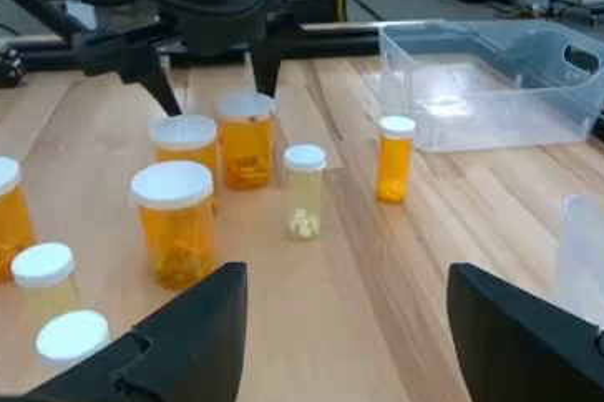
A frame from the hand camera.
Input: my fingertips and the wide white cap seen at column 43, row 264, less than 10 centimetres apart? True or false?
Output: false
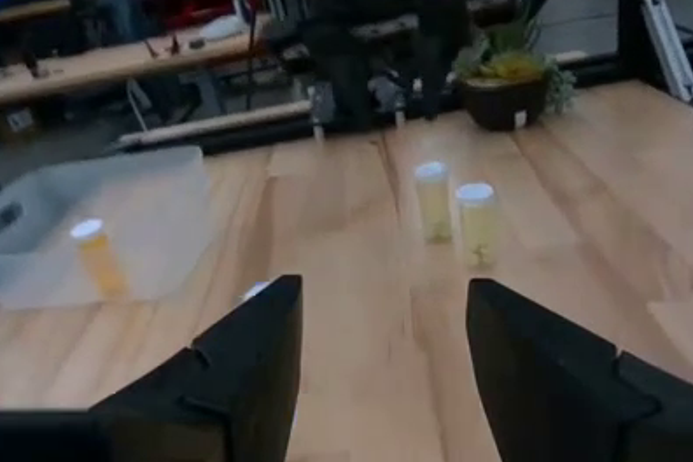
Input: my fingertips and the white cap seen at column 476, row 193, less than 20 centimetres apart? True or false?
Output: false
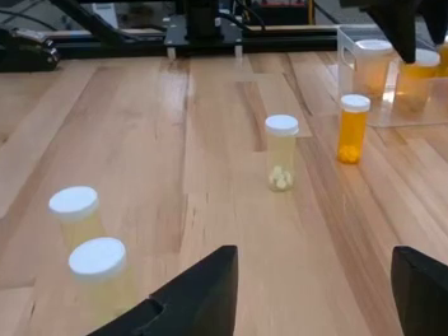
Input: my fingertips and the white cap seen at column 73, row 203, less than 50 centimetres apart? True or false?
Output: true
